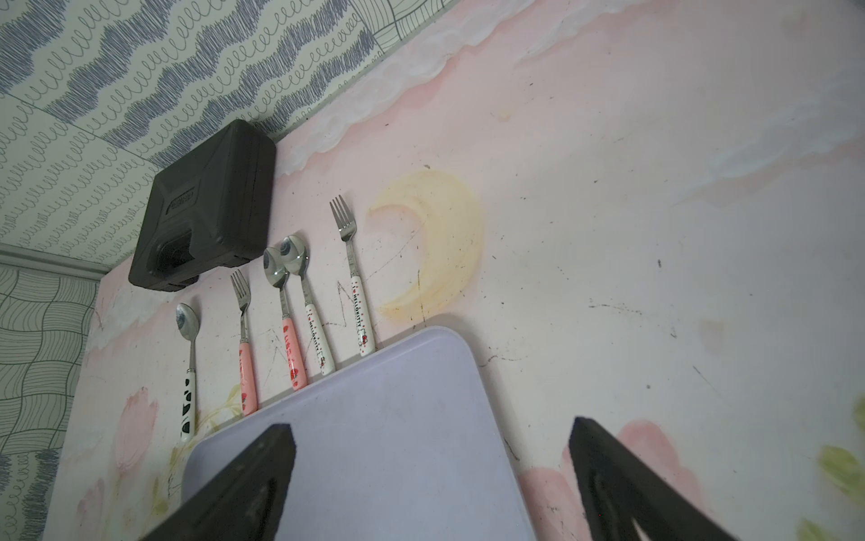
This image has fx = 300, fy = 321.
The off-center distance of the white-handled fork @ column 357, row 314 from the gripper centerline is 7 cm left.
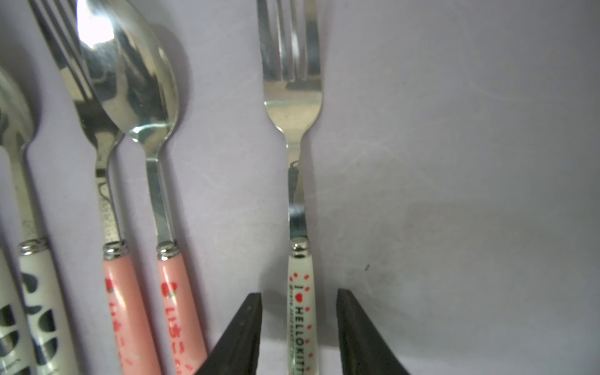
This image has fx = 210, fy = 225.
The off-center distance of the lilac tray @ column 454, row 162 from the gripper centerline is 6 cm right.
